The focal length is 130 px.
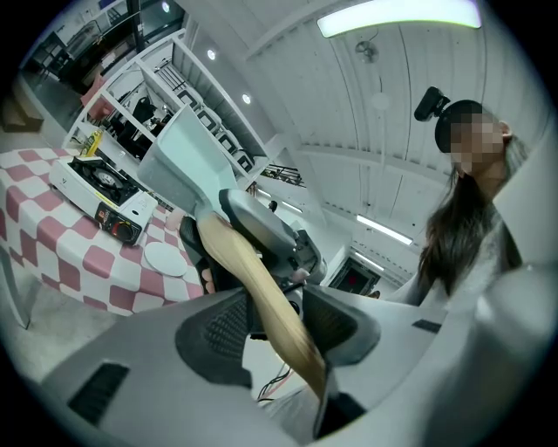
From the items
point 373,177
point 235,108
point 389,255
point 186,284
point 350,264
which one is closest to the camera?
point 186,284

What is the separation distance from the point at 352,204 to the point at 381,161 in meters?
1.688

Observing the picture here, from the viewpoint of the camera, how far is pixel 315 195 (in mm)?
3482

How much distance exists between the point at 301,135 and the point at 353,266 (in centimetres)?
497.7

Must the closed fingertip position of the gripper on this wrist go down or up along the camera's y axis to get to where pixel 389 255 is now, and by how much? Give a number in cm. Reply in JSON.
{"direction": "down", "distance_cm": 89.2}

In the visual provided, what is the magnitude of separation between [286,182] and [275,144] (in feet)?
9.256

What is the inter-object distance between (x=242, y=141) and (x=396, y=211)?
114.59 inches

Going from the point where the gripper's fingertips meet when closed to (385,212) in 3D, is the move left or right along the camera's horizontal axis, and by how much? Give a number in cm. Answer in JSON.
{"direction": "right", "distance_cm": 214.3}

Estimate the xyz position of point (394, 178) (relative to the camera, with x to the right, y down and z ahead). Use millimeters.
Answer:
(1736, -690, 1558)

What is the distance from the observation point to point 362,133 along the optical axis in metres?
1.404

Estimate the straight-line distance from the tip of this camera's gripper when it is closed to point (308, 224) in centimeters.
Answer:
465.3

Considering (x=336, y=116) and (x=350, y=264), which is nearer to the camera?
(x=336, y=116)

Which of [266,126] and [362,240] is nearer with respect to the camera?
[266,126]

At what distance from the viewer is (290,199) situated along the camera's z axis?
5.106 metres

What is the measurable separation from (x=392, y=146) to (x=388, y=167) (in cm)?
28.5

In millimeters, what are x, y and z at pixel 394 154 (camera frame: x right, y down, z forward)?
(1527, -919, 1298)

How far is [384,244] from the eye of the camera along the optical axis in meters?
3.029

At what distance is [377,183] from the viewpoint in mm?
1908

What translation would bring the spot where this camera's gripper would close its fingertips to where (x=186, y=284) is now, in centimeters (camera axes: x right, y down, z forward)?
(-30.1, 13.6, 23.5)

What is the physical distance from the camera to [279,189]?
513.0 cm

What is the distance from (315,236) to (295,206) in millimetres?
1408

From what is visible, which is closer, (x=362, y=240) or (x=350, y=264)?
(x=362, y=240)

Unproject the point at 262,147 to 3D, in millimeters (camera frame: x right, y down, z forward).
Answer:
(-210, -983, 1555)

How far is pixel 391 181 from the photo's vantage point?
162.8 cm

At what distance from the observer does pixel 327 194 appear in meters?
3.380

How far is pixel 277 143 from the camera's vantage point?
2.168 meters

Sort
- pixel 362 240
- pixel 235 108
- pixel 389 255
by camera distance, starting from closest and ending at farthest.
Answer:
1. pixel 235 108
2. pixel 389 255
3. pixel 362 240
